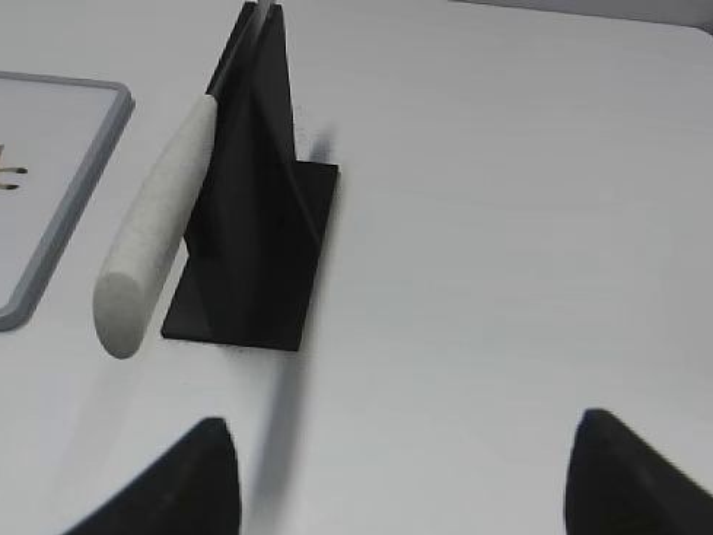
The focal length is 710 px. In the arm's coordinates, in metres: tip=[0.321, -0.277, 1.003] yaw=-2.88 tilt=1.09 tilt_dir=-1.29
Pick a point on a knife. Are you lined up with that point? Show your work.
Knife: at (162, 219)
Going straight down, the gripper lands: below the picture
Error right in the picture: about -0.096 m
Error up in the picture: about 0.150 m
Picture right, in the arm's axes = (cos(yaw), sin(yaw)) = (cos(-2.88), sin(-2.88)) = (-0.966, -0.259)
Picture up, in the arm's axes = (-sin(yaw), cos(yaw)) = (0.259, -0.966)
Move = error right * picture right + error up * picture up = -0.096 * (-0.966, -0.259) + 0.150 * (0.259, -0.966) = (0.132, -0.120) m
New position = tip + move = (0.321, -0.277) + (0.132, -0.120) = (0.453, -0.397) m
Length of the move = sqrt(0.132^2 + (-0.120)^2) = 0.178 m
Lined up (within 0.02 m)? 0.178 >= 0.02, so no
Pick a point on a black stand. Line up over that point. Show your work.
Black stand: at (260, 190)
Going straight down, the gripper lands: below the picture
Error right in the picture: about -0.084 m
Error up in the picture: about 0.253 m
Picture right, in the arm's axes = (cos(yaw), sin(yaw)) = (cos(-2.88), sin(-2.88)) = (-0.966, -0.259)
Picture up, in the arm's axes = (-sin(yaw), cos(yaw)) = (0.259, -0.966)
Move = error right * picture right + error up * picture up = -0.084 * (-0.966, -0.259) + 0.253 * (0.259, -0.966) = (0.147, -0.223) m
New position = tip + move = (0.321, -0.277) + (0.147, -0.223) = (0.468, -0.500) m
Length of the move = sqrt(0.147^2 + (-0.223)^2) = 0.267 m
Already lined up (within 0.02 m)? 0.267 >= 0.02, so no
